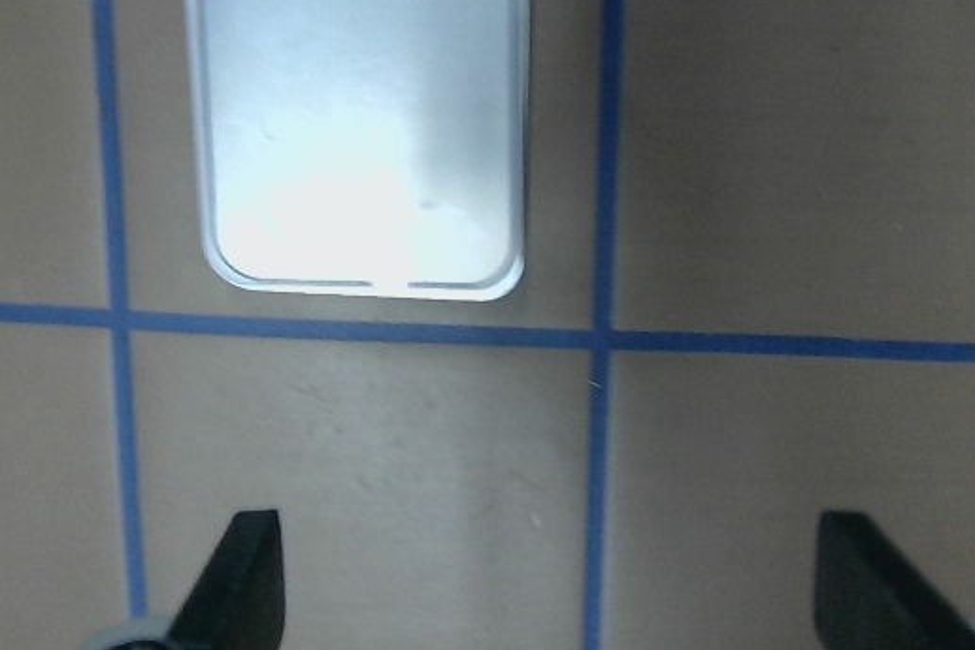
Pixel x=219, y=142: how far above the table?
1.7 cm

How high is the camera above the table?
42.0 cm

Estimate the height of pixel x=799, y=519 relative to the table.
0.0 cm

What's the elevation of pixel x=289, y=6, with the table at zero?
1.9 cm

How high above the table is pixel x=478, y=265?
1.6 cm

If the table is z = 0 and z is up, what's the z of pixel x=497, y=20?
2.3 cm

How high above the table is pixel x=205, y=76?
1.9 cm

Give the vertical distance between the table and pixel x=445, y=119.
1.9 cm

